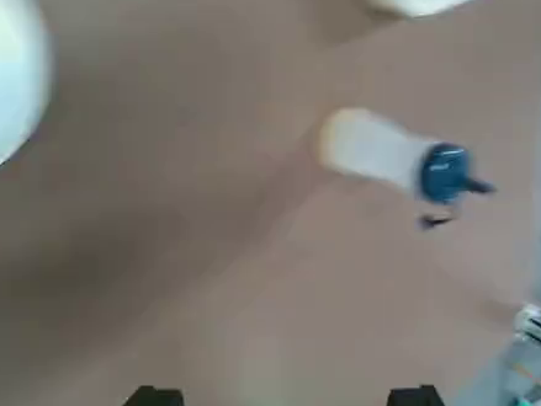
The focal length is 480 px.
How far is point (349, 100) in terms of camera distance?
53.0cm

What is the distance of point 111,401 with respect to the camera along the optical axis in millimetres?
500

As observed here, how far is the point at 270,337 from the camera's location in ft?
1.909

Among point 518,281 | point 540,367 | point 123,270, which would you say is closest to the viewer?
point 123,270

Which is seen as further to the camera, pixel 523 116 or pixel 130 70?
pixel 523 116

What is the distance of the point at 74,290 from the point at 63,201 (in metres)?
0.086

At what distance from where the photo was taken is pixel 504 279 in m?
0.821

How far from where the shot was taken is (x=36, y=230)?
415mm

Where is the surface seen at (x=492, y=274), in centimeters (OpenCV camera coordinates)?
(38.8, 12.5, 79.3)

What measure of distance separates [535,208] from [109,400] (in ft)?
2.382

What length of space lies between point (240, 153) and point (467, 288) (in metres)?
0.498

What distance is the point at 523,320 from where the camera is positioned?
907 mm

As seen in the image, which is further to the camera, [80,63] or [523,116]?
[523,116]

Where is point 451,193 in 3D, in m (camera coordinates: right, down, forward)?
(0.161, -0.008, 0.413)

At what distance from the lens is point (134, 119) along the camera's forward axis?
42.7 centimetres

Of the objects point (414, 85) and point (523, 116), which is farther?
point (523, 116)

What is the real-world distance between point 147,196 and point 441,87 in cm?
38.1

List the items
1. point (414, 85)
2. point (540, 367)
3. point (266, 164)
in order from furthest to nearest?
point (540, 367), point (414, 85), point (266, 164)

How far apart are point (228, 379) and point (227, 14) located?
0.402 m

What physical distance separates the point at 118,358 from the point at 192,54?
0.305 m

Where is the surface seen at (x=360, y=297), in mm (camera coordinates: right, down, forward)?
(124, 130, 640)

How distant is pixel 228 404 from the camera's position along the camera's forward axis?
0.581 m

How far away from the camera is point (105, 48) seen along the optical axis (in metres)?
0.400
